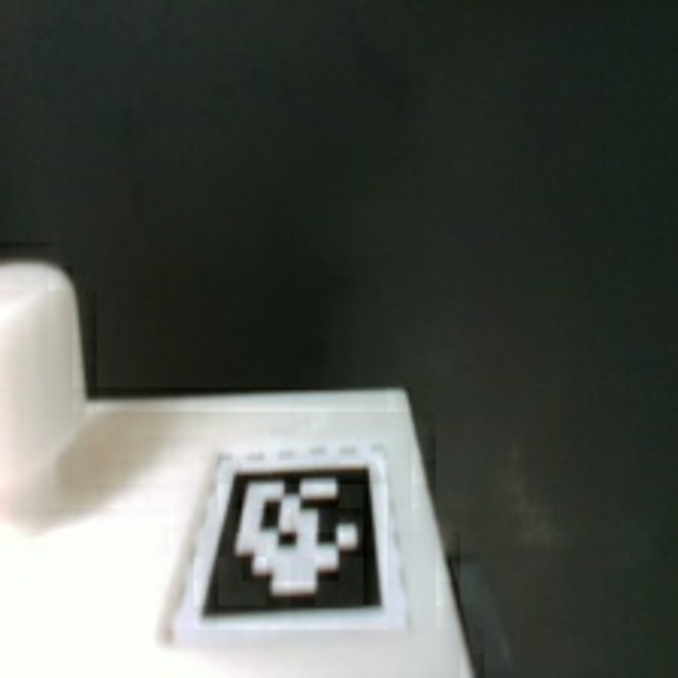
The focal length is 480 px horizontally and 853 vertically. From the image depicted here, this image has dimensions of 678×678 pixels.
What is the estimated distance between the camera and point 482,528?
144 mm

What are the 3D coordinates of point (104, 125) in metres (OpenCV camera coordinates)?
(-0.059, -0.029, 0.119)

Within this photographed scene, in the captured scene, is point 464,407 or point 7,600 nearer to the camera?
point 7,600

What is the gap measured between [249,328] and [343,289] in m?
0.03

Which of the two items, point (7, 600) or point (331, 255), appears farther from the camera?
point (331, 255)

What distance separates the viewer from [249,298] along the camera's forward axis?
12.8 centimetres

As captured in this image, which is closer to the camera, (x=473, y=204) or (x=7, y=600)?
(x=7, y=600)

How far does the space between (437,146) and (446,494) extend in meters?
0.06

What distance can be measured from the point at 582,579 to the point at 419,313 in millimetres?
73

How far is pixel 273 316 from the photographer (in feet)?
0.42

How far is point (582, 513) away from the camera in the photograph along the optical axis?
144mm

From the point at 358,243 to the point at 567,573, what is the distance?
0.289 feet

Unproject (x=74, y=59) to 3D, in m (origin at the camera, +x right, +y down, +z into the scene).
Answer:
(-0.065, -0.037, 0.116)

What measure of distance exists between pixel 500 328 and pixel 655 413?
0.05 meters

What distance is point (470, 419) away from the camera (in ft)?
0.45

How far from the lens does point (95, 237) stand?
0.407 feet

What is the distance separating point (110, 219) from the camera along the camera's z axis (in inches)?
4.86

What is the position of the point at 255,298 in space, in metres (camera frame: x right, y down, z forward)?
(-0.024, -0.005, 0.128)

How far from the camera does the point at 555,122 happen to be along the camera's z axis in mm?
122

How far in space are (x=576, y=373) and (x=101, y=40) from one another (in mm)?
134

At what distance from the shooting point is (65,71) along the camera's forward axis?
116 millimetres
